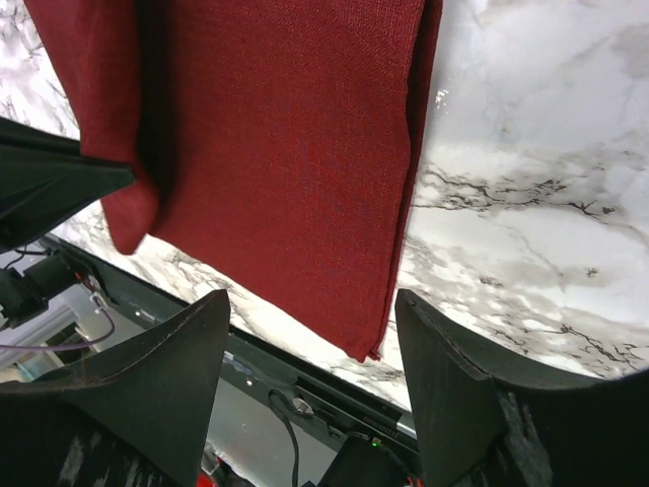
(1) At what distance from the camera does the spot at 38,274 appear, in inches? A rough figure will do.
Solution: 25 inches
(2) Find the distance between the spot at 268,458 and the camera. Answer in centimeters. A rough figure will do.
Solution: 65 centimeters
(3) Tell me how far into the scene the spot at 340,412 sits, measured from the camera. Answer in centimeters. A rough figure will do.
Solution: 37 centimeters
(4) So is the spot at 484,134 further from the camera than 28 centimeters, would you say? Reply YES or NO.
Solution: NO
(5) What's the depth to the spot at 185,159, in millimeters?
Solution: 290 millimeters
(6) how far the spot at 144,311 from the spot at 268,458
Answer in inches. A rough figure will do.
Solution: 12 inches
